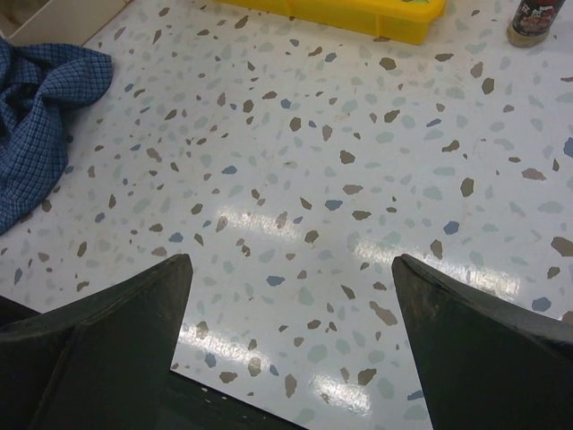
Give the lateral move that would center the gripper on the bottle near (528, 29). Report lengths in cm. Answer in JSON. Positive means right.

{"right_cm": 24.2}

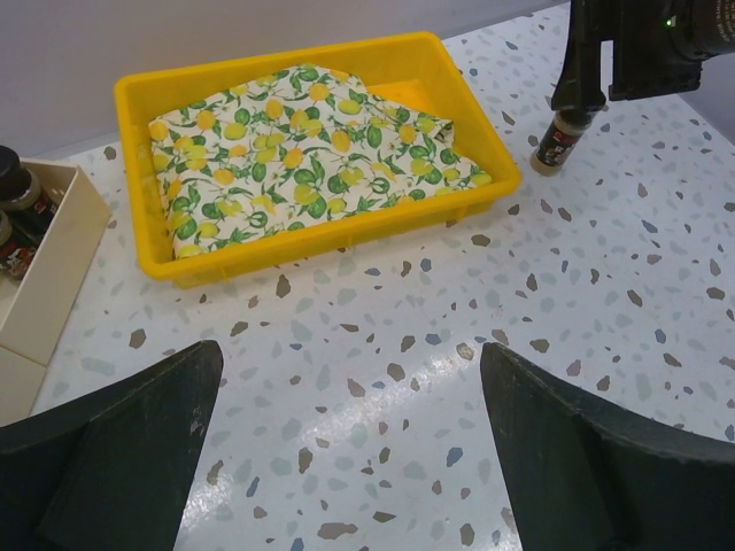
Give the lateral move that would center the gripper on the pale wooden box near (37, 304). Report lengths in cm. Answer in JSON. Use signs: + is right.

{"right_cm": -26.8}

